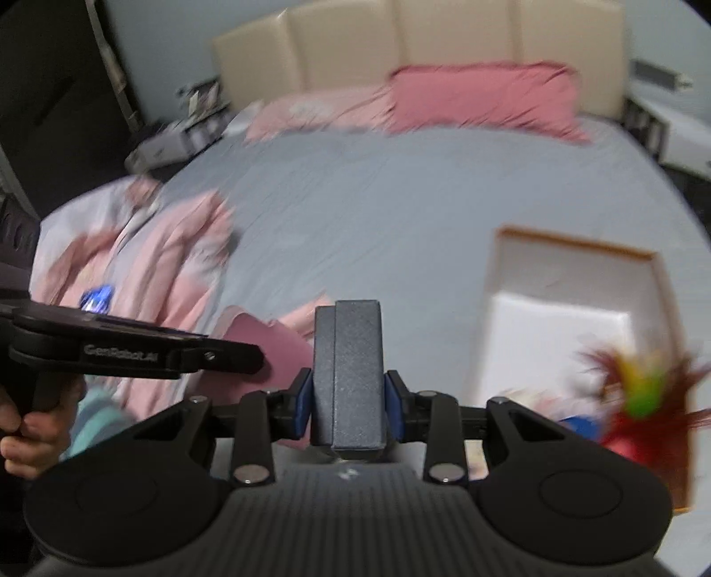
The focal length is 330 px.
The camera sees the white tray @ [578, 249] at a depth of thirty-three centimetres.
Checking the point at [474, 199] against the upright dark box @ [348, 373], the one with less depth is the upright dark box @ [348, 373].
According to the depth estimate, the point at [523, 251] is thirty-seven centimetres from the camera.
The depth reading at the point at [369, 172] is seventy-eight centimetres.
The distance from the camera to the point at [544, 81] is eighty-two centimetres.
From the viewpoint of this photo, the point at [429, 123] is ninety-five centimetres away.
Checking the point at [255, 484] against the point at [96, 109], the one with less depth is the point at [255, 484].
